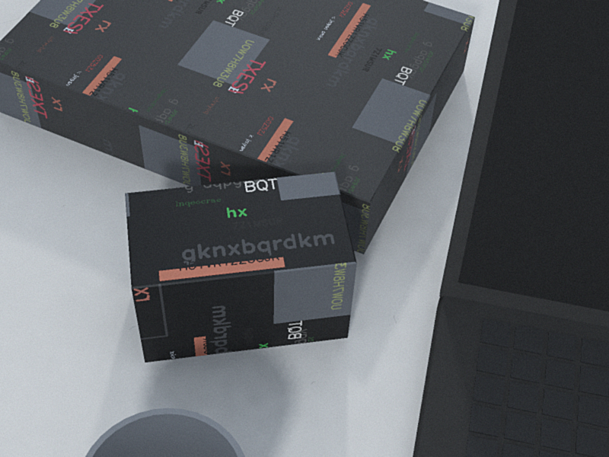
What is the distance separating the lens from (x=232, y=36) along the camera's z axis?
67.3 centimetres

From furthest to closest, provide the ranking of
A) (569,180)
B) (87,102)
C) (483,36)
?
(483,36), (87,102), (569,180)

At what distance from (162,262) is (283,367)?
10.1 cm

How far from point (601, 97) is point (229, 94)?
0.747 ft

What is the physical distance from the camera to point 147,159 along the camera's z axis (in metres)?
0.657

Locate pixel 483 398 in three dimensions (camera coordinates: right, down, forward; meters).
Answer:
(0.098, 0.093, 0.555)

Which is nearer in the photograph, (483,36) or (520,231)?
(520,231)

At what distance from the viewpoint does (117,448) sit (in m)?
0.472

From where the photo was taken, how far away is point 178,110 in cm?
62.9

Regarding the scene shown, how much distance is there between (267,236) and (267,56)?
0.168 meters

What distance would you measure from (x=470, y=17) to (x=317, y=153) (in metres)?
0.166

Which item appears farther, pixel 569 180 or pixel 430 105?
pixel 430 105

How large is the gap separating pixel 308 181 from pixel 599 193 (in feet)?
0.530

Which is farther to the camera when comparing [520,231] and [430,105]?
[430,105]

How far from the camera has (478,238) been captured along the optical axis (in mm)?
583

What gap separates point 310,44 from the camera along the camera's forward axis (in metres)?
0.670

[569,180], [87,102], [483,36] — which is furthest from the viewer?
[483,36]

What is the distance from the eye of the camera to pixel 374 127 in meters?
0.626

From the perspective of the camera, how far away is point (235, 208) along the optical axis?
55.3cm

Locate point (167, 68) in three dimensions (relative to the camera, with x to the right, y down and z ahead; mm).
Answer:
(-88, -103, 652)

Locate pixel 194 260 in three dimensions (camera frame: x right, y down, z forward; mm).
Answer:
(-58, 17, 530)

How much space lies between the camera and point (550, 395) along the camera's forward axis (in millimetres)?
558

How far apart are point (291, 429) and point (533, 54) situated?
0.241m
